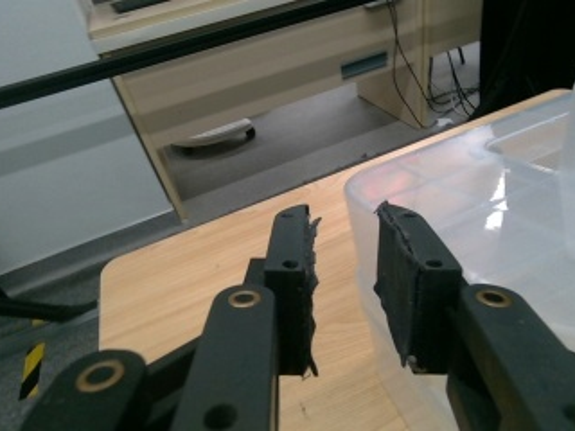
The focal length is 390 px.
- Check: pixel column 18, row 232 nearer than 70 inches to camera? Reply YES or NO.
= YES
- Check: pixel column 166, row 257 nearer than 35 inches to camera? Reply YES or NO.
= YES
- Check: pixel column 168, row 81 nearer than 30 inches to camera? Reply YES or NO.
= NO
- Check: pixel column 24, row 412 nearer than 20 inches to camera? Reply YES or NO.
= NO
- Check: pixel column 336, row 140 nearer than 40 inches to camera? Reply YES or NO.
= NO
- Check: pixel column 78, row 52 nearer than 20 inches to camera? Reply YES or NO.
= NO
